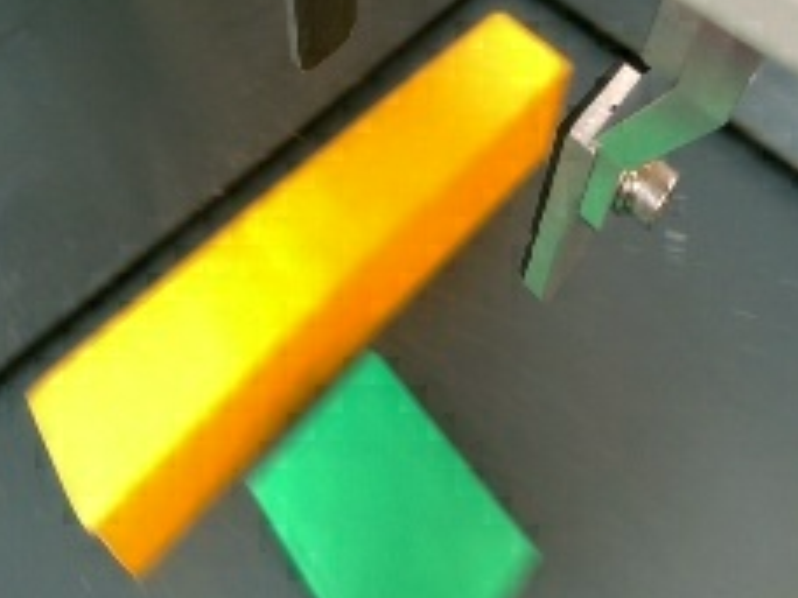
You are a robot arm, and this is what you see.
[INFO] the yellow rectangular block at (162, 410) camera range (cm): 14.6
